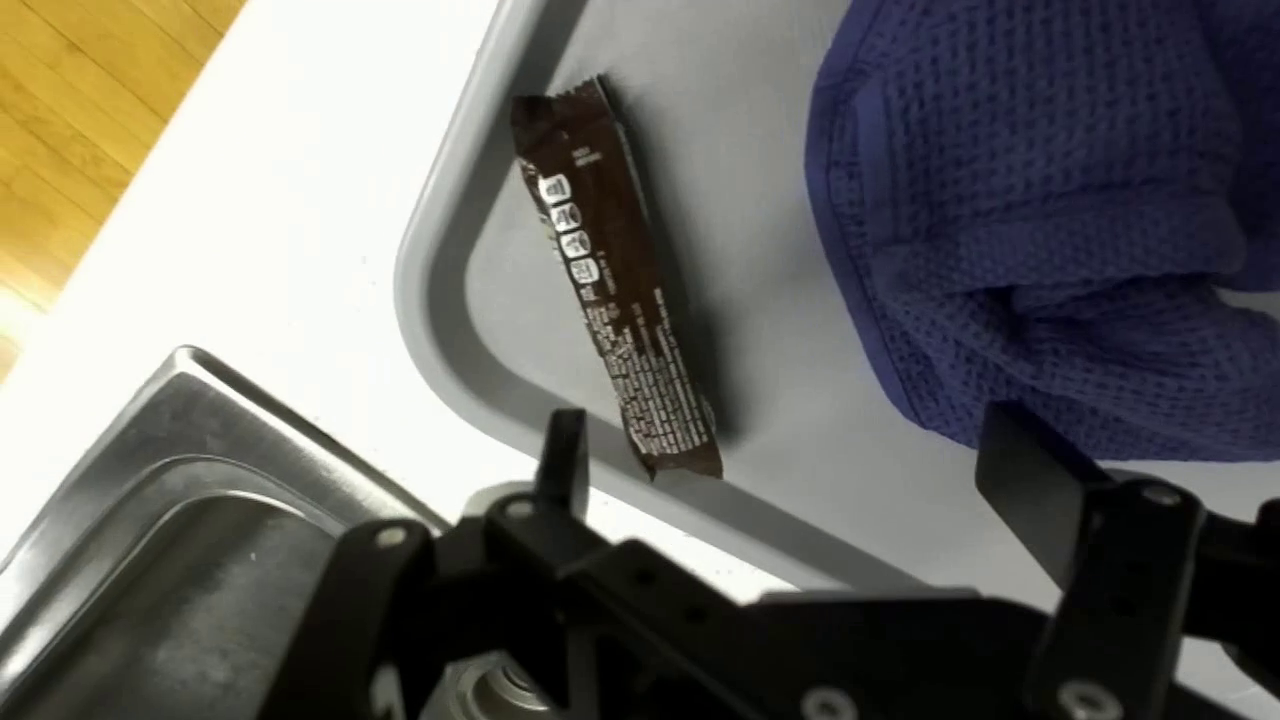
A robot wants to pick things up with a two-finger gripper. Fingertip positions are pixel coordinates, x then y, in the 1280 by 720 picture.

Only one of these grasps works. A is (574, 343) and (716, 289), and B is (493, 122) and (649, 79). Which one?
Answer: A

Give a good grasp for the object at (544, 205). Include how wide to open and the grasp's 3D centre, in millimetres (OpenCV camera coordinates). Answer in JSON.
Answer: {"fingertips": [[566, 312], [706, 276]], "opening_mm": 50, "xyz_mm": [-4, -19, 246]}

